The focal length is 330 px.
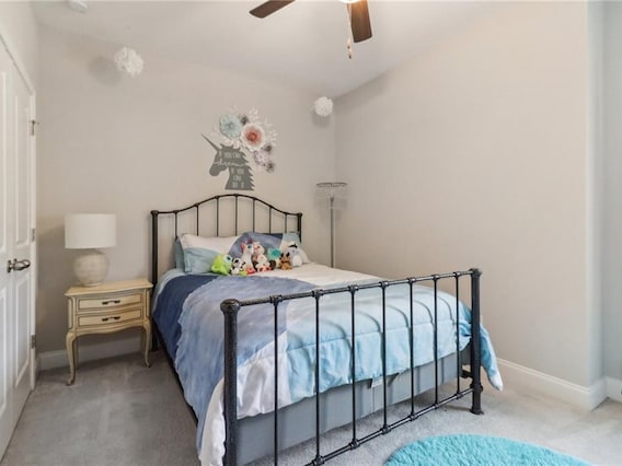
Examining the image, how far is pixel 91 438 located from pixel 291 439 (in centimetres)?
113

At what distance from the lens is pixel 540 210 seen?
2.26 meters

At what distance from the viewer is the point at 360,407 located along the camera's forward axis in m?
1.58

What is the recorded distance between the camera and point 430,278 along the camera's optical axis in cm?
179

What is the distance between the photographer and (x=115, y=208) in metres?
2.78

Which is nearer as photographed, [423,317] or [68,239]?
[423,317]

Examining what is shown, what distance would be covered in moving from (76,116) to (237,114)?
4.64 ft

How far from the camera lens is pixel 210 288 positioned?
2.07 metres

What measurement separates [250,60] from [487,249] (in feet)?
8.82

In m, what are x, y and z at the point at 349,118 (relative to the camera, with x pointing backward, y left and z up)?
(-3.85, -0.45, 1.34)

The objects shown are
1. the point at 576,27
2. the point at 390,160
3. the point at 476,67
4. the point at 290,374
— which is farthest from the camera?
the point at 390,160

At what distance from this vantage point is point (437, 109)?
2.89 m

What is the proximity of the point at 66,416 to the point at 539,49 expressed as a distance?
377 centimetres

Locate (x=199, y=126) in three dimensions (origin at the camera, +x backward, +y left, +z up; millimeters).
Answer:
(-3168, 1095, 1049)

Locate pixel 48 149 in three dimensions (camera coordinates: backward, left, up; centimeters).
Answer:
(-253, 209, 67)

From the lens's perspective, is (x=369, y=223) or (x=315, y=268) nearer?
(x=315, y=268)

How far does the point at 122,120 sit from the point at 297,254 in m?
1.97

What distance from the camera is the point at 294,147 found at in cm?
377

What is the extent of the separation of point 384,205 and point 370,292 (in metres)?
1.63

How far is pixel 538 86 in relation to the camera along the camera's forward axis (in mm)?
2259

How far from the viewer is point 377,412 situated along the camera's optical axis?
1931mm

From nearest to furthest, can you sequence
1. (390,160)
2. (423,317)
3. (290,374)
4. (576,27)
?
(290,374) → (423,317) → (576,27) → (390,160)

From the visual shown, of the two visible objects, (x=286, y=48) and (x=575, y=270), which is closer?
(x=575, y=270)
